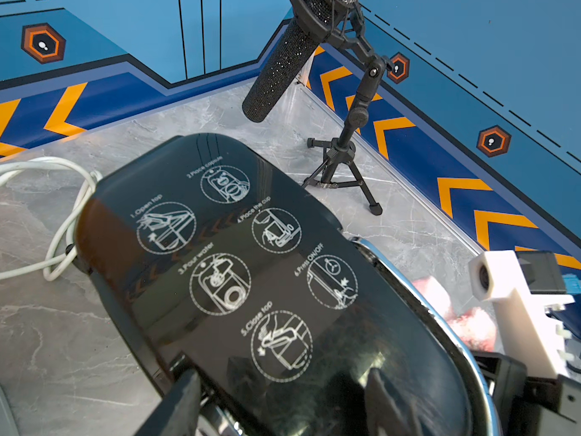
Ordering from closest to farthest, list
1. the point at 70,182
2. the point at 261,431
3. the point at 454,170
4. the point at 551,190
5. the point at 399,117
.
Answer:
the point at 261,431 → the point at 70,182 → the point at 551,190 → the point at 454,170 → the point at 399,117

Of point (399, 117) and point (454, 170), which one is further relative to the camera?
point (399, 117)

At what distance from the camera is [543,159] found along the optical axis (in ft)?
1.373

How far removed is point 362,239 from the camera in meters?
0.135

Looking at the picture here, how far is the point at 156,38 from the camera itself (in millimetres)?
441

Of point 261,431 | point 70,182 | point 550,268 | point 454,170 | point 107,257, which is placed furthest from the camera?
point 454,170

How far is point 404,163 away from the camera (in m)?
0.590

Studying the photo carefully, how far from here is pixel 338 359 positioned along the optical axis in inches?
3.91

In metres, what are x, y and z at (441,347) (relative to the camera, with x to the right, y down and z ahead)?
(0.060, 0.049, 0.114)

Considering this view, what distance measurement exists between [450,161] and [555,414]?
0.447 meters

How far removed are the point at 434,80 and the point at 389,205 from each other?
210 millimetres

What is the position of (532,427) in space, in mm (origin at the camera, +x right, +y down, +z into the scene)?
(121, 98, 143)

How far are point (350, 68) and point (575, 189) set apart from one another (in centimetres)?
41.9

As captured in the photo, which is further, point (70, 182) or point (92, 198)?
point (70, 182)

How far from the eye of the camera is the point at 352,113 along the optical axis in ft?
1.085

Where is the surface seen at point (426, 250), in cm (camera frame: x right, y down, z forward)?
(21.3, 4.9, 44.8)

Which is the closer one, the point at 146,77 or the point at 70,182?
the point at 70,182

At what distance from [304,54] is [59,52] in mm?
321

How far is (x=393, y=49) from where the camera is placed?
51.6cm

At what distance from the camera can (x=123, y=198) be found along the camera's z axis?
0.124 metres

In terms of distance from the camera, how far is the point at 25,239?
32.7cm

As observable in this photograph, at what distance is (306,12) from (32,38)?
33.7 cm

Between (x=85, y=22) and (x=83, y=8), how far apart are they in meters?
0.015
